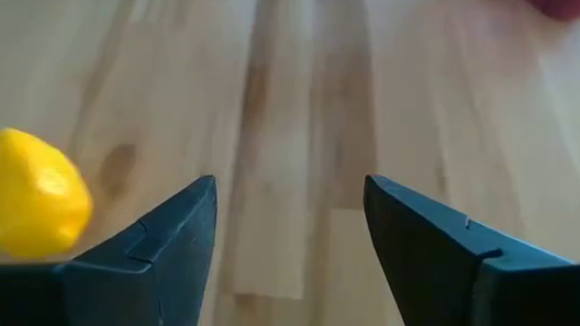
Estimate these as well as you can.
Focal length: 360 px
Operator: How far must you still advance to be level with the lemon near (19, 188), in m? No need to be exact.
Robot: 0.03 metres
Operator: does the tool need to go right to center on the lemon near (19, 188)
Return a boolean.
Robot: false
